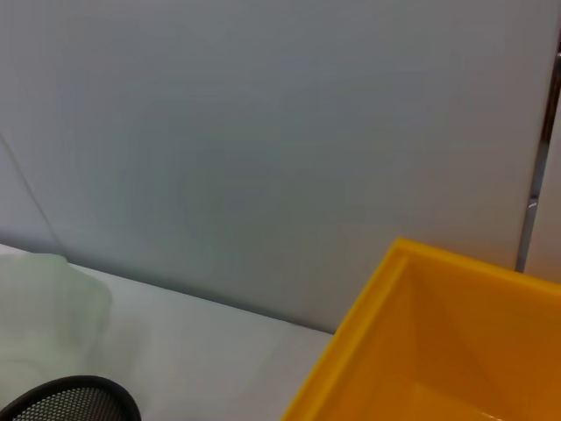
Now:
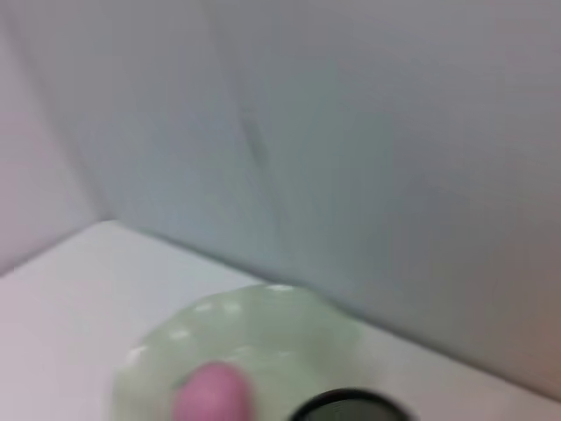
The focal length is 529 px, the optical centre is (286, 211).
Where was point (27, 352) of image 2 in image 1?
out of view
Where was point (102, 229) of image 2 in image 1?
out of view
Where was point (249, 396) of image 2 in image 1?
out of view
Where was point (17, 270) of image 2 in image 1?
out of view
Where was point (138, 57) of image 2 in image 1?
out of view
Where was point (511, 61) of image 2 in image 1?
out of view
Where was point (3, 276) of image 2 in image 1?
out of view
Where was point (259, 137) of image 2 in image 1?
out of view
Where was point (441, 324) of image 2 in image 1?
[216, 268]
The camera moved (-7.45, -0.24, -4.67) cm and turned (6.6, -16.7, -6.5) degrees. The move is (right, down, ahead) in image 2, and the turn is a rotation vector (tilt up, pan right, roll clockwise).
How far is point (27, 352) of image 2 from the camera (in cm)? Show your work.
In image 1: out of view, so can't triangulate
Depth ≈ 60.4 cm
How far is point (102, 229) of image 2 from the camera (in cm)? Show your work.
In image 1: out of view, so can't triangulate
Depth ≈ 83.1 cm
